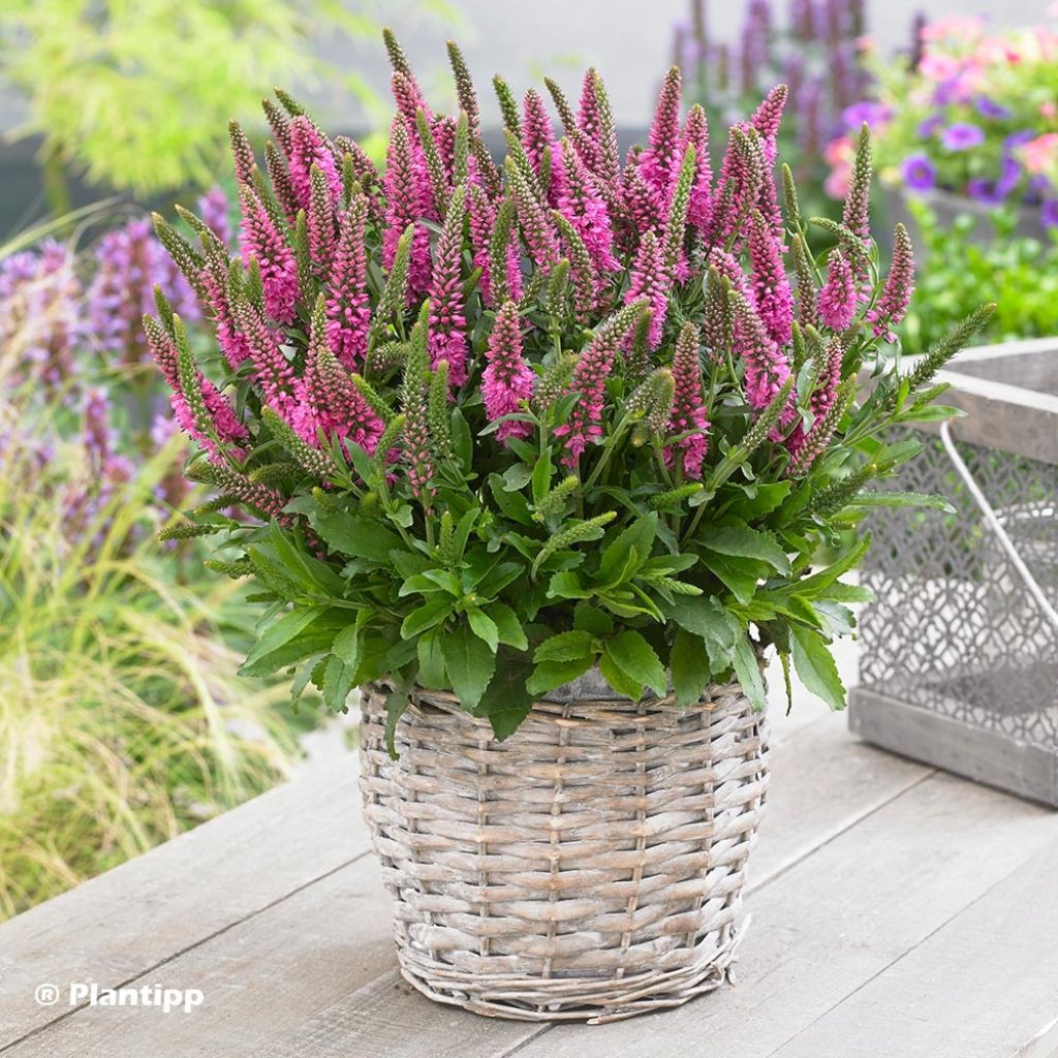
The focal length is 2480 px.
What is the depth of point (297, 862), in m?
1.647
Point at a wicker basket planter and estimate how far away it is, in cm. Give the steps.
Pixel: (567, 848)
Edge pixels: (380, 854), (754, 839)
Span in the image = √((754 − 380)² + (854 − 839)²) = 374 px
True span ≈ 20.8 cm
Distance from the camera = focal length × true span / span in the image = 2480 × 20.8 / 374 = 137.9 cm
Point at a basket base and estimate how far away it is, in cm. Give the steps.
Pixel: (576, 992)
Edge pixels: (407, 982), (732, 982)
Span in the image = 732 − 407 = 325 px
True span ≈ 18.4 cm
Distance from the camera = focal length × true span / span in the image = 2480 × 18.4 / 325 = 140.4 cm
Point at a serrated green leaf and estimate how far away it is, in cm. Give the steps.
Pixel: (468, 664)
Edge pixels: (460, 623), (475, 708)
Span in the image = √((475 − 460)² + (708 − 623)²) = 86 px
True span ≈ 4.4 cm
Distance from the camera = focal length × true span / span in the image = 2480 × 4.4 / 86 = 126.9 cm
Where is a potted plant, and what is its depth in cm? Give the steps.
Pixel: (545, 509)
Edge pixels: (456, 50), (597, 1013)
Span in the image = √((597 − 456)² + (1013 − 50)²) = 973 px
True span ≈ 51.4 cm
Distance from the camera = focal length × true span / span in the image = 2480 × 51.4 / 973 = 131.0 cm
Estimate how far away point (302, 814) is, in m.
1.728
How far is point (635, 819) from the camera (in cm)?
136.0
